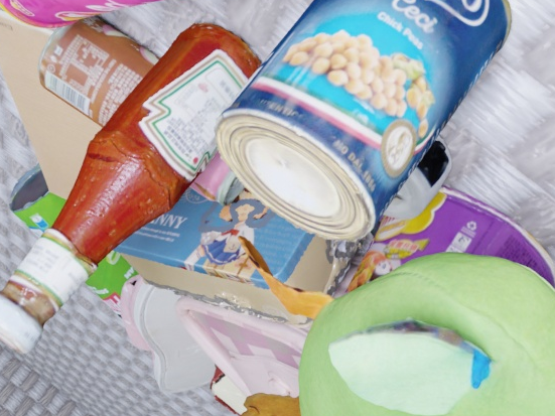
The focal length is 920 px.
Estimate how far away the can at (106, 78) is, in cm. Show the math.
Endpoints: (42, 53), (243, 190)
Real size ≈ 15.4 cm
Size in the image = √((243 - 42)² + (190 - 53)²) = 243 px
Distance = focal length · real size / size in the image = 920 · 15.4 / 243 = 58.3 cm
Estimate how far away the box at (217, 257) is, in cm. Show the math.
Endpoints: (139, 230), (334, 284)
Real size ≈ 13.9 cm
Size in the image = √((334 - 139)² + (284 - 230)²) = 202 px
Distance = focal length · real size / size in the image = 920 · 13.9 / 202 = 63.3 cm
